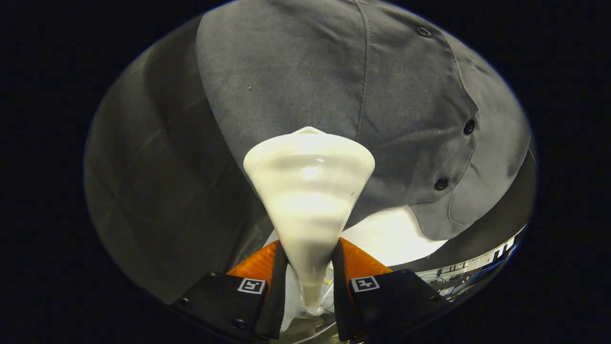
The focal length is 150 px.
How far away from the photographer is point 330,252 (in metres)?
0.112

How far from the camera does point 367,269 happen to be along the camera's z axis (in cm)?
7.6

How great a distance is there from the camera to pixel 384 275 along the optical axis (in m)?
0.060

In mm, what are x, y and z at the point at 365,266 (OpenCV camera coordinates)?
(37, 71, 81)

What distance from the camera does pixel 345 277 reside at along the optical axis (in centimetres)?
7.1

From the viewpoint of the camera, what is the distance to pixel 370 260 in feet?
0.287

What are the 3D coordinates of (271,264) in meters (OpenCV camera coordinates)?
(-0.027, 0.073, 0.088)

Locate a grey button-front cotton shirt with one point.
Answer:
[296, 71]

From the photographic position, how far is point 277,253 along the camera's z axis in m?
0.104

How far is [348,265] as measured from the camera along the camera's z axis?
0.085m

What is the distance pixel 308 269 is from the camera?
10.5 centimetres
